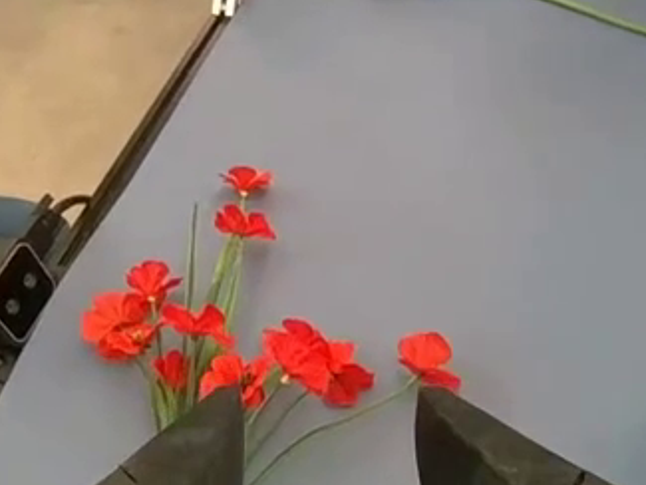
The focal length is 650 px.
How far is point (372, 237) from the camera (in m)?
0.38
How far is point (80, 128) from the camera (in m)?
1.78
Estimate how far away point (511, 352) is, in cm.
32.6
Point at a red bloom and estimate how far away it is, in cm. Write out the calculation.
Position in the image: (237, 223)
Opposite edges: (215, 215), (272, 227)
Span in the image = sqrt((272 - 215)^2 + (227 - 215)^2) = 58 px
True span ≈ 3.3 cm
Depth = focal length * true span / span in the image = 650 * 3.3 / 58 = 37.0 cm
